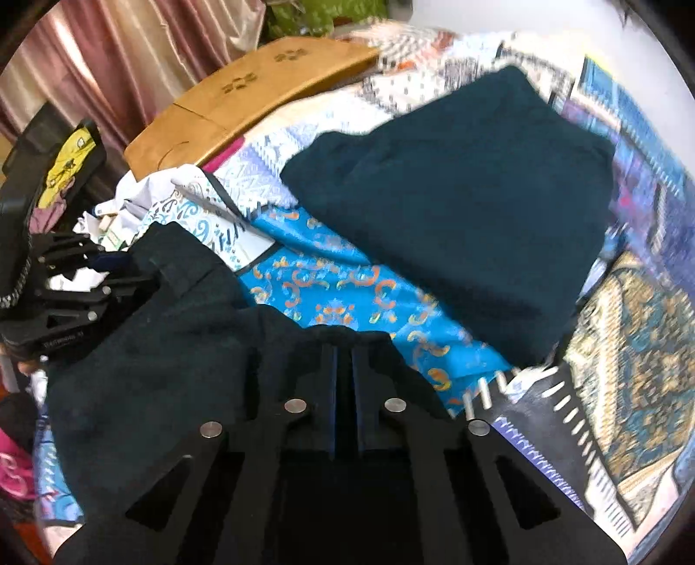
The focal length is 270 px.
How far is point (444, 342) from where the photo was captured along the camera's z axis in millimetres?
150

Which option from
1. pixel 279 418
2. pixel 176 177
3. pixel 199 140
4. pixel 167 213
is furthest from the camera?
pixel 199 140

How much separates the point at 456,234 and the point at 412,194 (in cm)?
4.9

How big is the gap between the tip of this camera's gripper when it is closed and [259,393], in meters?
0.047

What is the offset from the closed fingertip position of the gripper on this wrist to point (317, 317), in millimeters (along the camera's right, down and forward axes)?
(-17, -16, 63)

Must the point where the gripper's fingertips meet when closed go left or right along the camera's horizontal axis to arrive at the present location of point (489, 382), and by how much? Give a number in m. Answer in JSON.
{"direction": "right", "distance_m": 0.065}

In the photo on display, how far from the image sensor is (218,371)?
0.434 feet

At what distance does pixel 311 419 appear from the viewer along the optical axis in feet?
0.228

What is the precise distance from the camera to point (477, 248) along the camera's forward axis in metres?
0.140

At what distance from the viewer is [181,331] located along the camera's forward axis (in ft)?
0.492

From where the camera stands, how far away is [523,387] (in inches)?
3.64

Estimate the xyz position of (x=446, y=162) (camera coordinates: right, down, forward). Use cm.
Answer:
(8.7, -10.3, 18.7)

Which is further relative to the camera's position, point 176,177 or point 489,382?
point 176,177

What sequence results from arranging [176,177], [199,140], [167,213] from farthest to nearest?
[199,140] > [167,213] > [176,177]

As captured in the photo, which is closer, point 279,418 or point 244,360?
point 279,418

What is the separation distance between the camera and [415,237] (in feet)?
0.532

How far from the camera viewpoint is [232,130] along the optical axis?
32.7 centimetres

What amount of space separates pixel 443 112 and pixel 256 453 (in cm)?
29.5

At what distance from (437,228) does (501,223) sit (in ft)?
0.144

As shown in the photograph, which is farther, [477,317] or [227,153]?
[227,153]

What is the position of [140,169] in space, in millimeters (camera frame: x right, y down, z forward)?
(-364, -220, 353)

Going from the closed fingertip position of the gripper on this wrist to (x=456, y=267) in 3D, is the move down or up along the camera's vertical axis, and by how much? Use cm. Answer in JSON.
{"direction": "up", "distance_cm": 4.9}

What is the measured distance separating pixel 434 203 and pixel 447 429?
0.486 ft

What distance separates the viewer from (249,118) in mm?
331

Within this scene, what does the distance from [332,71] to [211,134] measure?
23.7cm

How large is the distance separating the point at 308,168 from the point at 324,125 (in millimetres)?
79

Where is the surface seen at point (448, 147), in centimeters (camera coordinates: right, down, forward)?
(9.5, -12.4, 19.5)
